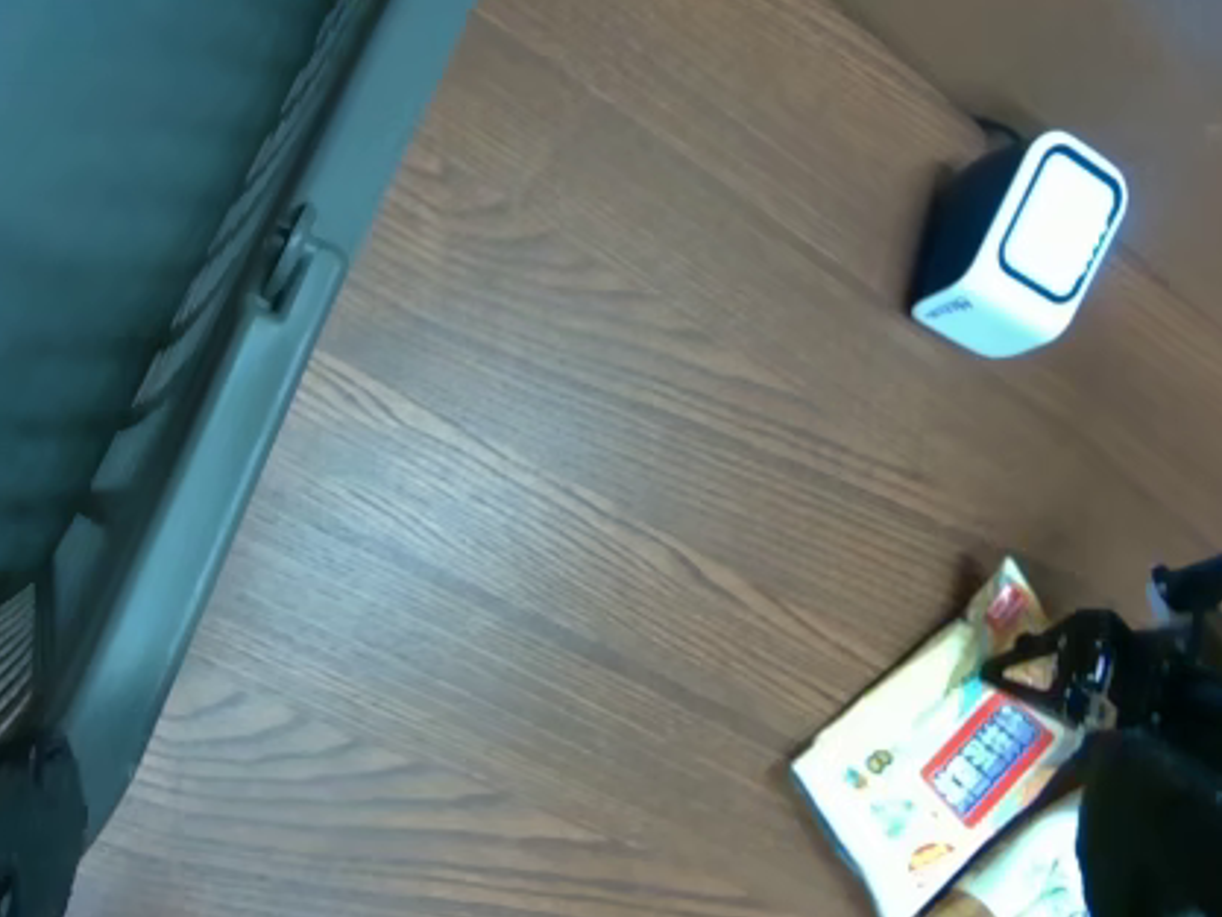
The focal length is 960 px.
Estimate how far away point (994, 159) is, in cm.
60.4
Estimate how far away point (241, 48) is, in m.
0.435
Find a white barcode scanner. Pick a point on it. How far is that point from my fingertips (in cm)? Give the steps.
Where the fingertips would meet: at (553, 780), depth ≈ 9.5 cm
White barcode scanner: at (1032, 209), depth ≈ 57.5 cm
Ahead = object depth - fingertip depth = 57.5 - 9.5 = 48.0 cm
Right of the fingertips ≈ 28.6 cm
Down from the fingertips ≈ -17.6 cm
Distance = sqrt(ahead^2 + right^2 + down^2) = sqrt(48.0^2 + 28.6^2 + (-17.6)^2) = 58.6 cm
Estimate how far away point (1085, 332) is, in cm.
70.4
